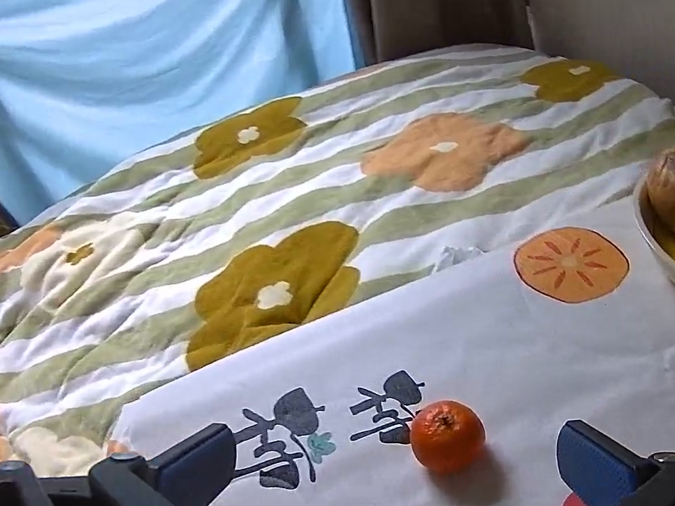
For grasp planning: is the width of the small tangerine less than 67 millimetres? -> yes
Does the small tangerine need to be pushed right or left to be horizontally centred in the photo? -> left
